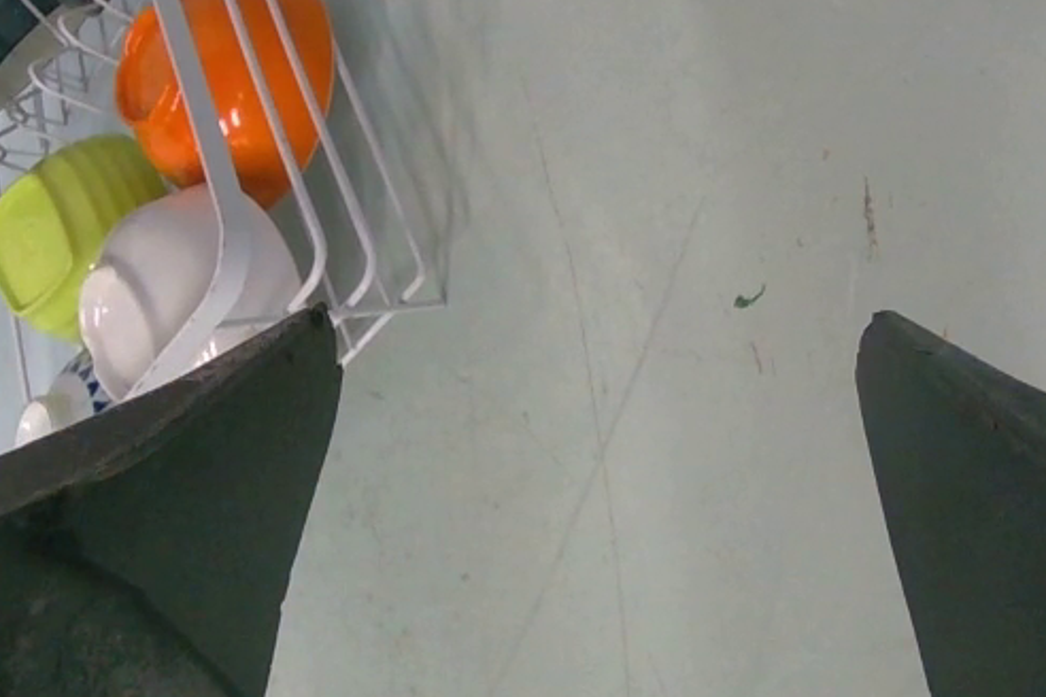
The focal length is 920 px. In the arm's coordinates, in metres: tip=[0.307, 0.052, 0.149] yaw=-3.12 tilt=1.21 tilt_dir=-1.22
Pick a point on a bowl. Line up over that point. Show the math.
Bowl: at (149, 100)
Spot straight below the gripper: (918, 363)
Gap right in the picture ≈ -0.295 m
Gap up in the picture ≈ 0.117 m
Picture right, in the arm's axes = (cos(yaw), sin(yaw)) = (cos(-3.12), sin(-3.12)) = (-1.000, -0.022)
Picture up, in the arm's axes = (-sin(yaw), cos(yaw)) = (0.022, -1.000)
Move = gap right * picture right + gap up * picture up = -0.295 * (-1.000, -0.022) + 0.117 * (0.022, -1.000) = (0.298, -0.111) m
Target = tip + move = (0.307, 0.052) + (0.298, -0.111) = (0.605, -0.059) m
Distance to move = sqrt(0.298^2 + (-0.111)^2) = 0.318 m
Lined up before the move (within 0.02 m)? 0.318 >= 0.02, so no
